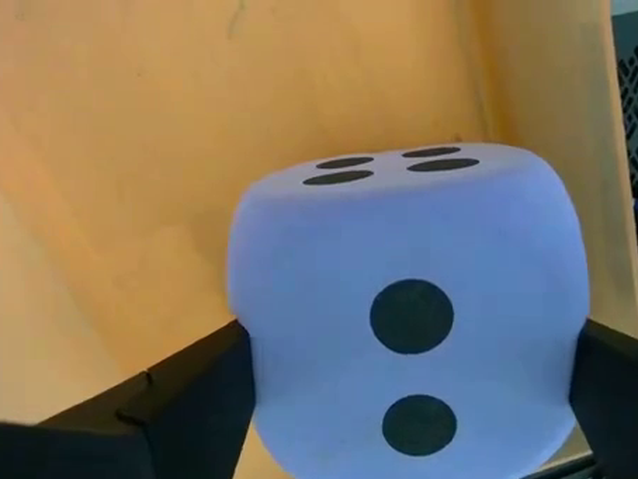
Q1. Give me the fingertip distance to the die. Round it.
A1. About 1 inch from the die.

